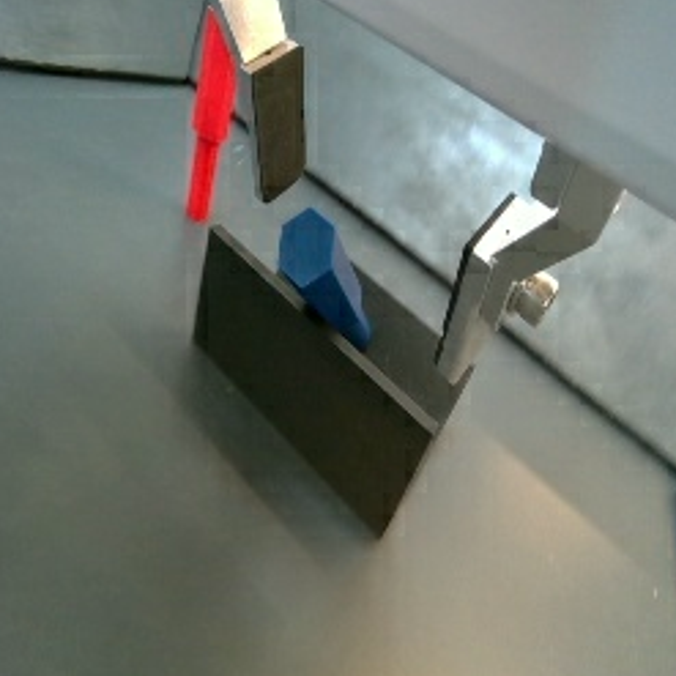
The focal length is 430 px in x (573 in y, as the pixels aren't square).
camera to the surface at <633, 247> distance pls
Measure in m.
0.371

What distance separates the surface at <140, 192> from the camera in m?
0.294

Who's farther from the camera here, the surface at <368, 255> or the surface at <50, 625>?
surface at <368, 255>

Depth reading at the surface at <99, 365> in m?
0.185

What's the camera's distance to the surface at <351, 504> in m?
0.188

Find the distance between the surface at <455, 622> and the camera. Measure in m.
0.170

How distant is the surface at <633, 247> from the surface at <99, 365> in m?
0.411

